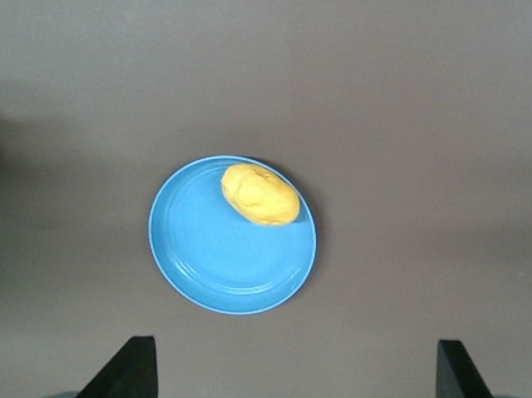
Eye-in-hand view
Would at least one of these be false in the camera view: 'the potato is left of the gripper', 'the gripper is right of the potato'?
no
To bring the potato and the gripper together by moving only the gripper, which way should it go in the camera view: right or left?
left
